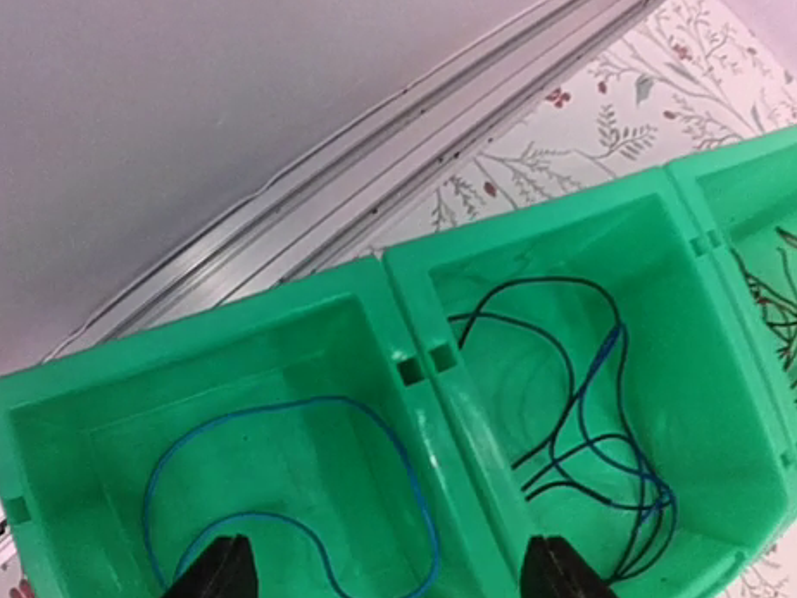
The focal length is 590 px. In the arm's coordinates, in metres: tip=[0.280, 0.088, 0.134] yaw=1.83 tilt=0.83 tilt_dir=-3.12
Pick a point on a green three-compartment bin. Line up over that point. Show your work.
Green three-compartment bin: pixel (652, 224)
Spot straight below the gripper: (307, 517)
Offset right in the picture ≈ 0.118 m
Offset up in the picture ≈ 0.103 m
Picture right, in the arm's axes = (cos(yaw), sin(yaw)) = (cos(1.83), sin(1.83)) = (-0.256, 0.967)
Picture up, in the arm's axes = (-sin(yaw), cos(yaw)) = (-0.967, -0.256)
Move = offset right × picture right + offset up × picture up = 0.118 × (-0.256, 0.967) + 0.103 × (-0.967, -0.256) = (-0.130, 0.088) m
New position = tip + move = (0.280, 0.088) + (-0.130, 0.088) = (0.150, 0.176) m
Length of the move = √((-0.130)² + 0.088²) = 0.157 m
Lined up before the move (within 0.02 m)? 0.157 ≥ 0.02, so no
